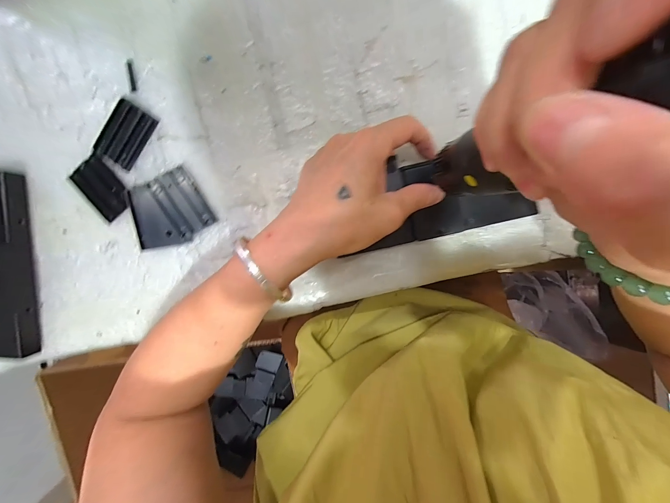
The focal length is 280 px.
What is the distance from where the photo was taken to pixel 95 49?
0.239m

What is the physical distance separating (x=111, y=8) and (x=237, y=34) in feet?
0.339

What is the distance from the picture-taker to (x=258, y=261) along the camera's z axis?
17.9 cm

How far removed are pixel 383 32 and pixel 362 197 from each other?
0.539 feet

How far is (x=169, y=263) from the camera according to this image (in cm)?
26.0

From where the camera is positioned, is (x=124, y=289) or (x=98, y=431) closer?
(x=98, y=431)

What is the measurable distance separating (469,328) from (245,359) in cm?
81.4

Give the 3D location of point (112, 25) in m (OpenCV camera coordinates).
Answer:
(-0.185, -0.188, 0.235)

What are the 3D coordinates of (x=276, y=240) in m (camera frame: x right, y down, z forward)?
(-0.037, -0.007, 0.177)

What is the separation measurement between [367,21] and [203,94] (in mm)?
151

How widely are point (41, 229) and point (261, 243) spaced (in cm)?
23.9

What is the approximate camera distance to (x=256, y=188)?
252 mm

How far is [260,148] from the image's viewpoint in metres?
0.247

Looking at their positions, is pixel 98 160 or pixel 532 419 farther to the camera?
pixel 98 160

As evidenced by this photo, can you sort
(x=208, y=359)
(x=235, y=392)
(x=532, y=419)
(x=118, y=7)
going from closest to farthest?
(x=532, y=419), (x=208, y=359), (x=118, y=7), (x=235, y=392)

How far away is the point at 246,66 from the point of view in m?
0.240

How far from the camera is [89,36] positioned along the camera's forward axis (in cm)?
23.7

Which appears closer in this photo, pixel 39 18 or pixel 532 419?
pixel 532 419

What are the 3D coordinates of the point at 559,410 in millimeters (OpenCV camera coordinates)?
(120, 85, 151)

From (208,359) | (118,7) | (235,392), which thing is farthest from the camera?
(235,392)

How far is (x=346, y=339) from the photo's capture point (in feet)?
1.106

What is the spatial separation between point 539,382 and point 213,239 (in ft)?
0.874

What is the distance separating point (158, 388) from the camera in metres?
0.200
